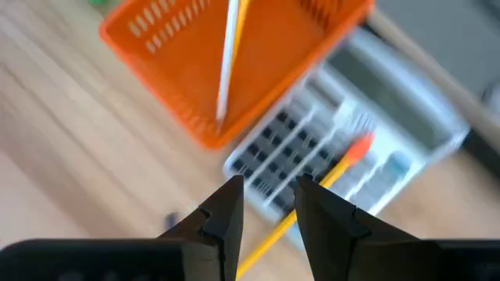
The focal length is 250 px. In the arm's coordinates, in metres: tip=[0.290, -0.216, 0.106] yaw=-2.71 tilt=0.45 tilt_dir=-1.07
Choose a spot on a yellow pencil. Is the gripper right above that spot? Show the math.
Yellow pencil: pixel (336, 176)
Spot straight below the gripper: (265, 175)
Offset right in the picture ≈ 0.054 m
Offset up in the picture ≈ -0.001 m
Picture right, in the arm's axes = (cos(yaw), sin(yaw)) = (cos(-2.71), sin(-2.71)) = (-0.908, -0.418)
Picture up, in the arm's axes = (-sin(yaw), cos(yaw)) = (0.418, -0.908)
Move = offset right × picture right + offset up × picture up = 0.054 × (-0.908, -0.418) + (-0.001) × (0.418, -0.908) = (-0.049, -0.022) m
Goal = tip + move = (0.290, -0.216) + (-0.049, -0.022) = (0.241, -0.238) m
Distance to move = √((-0.049)² + (-0.022)²) = 0.054 m
Lined up (within 0.02 m)? 0.054 ≥ 0.02, so no
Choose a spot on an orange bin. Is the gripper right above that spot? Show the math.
Orange bin: pixel (258, 54)
Spot straight below the gripper: (265, 175)
Offset right in the picture ≈ -0.006 m
Offset up in the picture ≈ 0.102 m
Picture right, in the arm's axes = (cos(yaw), sin(yaw)) = (cos(-2.71), sin(-2.71)) = (-0.908, -0.418)
Picture up, in the arm's axes = (-sin(yaw), cos(yaw)) = (0.418, -0.908)
Move = offset right × picture right + offset up × picture up = -0.006 × (-0.908, -0.418) + 0.102 × (0.418, -0.908) = (0.048, -0.090) m
Goal = tip + move = (0.290, -0.216) + (0.048, -0.090) = (0.338, -0.306) m
Distance to move = √(0.048² + (-0.090)²) = 0.102 m
Lined up (within 0.02 m)? 0.102 ≥ 0.02, so no
